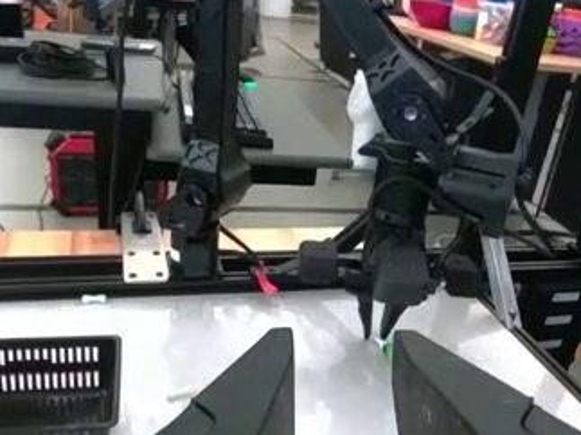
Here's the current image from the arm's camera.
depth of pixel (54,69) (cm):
99.0
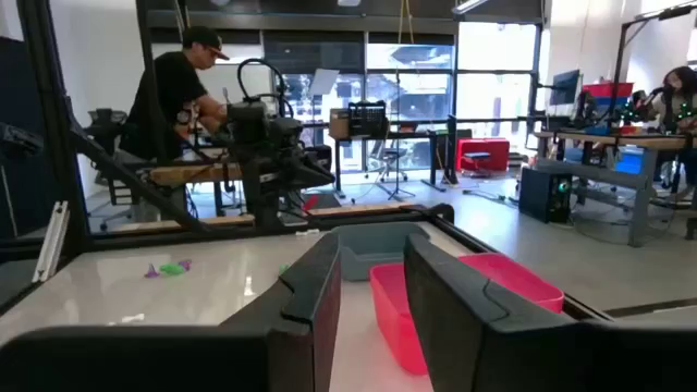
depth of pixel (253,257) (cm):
62.2
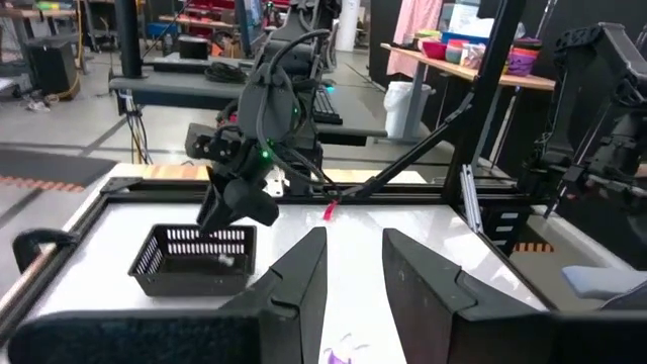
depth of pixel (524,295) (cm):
52.7
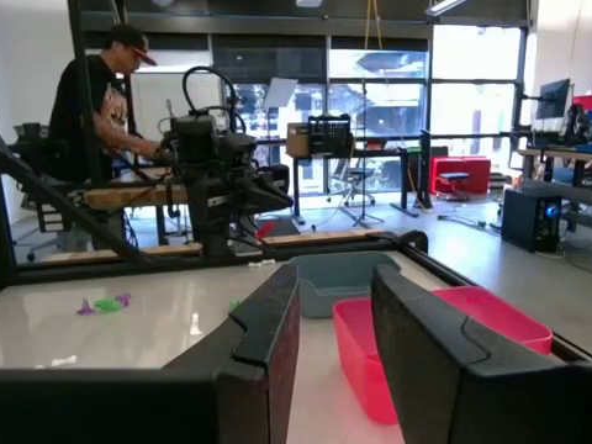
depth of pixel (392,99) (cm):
445.5
